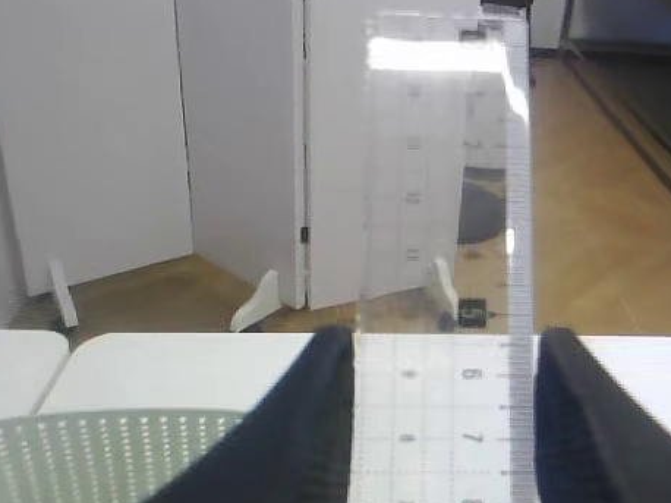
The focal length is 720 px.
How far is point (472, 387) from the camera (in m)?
0.12
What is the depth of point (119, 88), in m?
1.67
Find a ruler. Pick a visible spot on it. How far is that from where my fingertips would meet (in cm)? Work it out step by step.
Where the fingertips would meet: at (444, 381), depth ≈ 12.0 cm
Ruler: at (441, 493), depth ≈ 11.3 cm
Forward = object depth - fingertip depth = 11.3 - 12.0 = -0.7 cm
Right of the fingertips ≈ -0.1 cm
Down from the fingertips ≈ 1.5 cm
Total distance = sqrt(forward^2 + right^2 + down^2) = sqrt((-0.7)^2 + (-0.1)^2 + 1.5^2) = 1.7 cm
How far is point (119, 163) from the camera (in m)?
1.75
